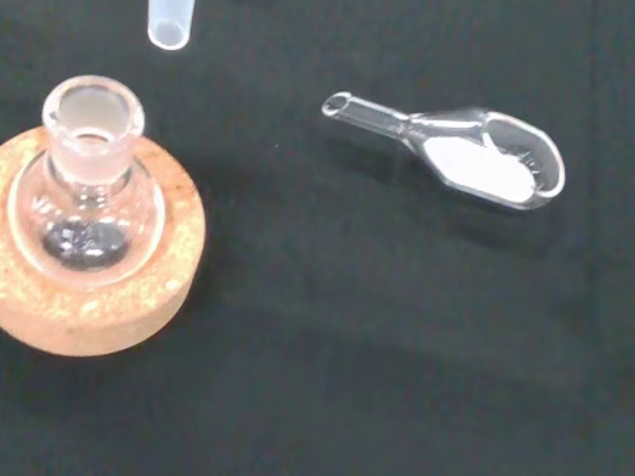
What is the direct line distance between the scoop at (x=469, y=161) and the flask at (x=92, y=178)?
17.8 centimeters
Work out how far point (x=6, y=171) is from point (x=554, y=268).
22.4 centimeters
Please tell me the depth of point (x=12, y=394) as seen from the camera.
29.1 centimeters
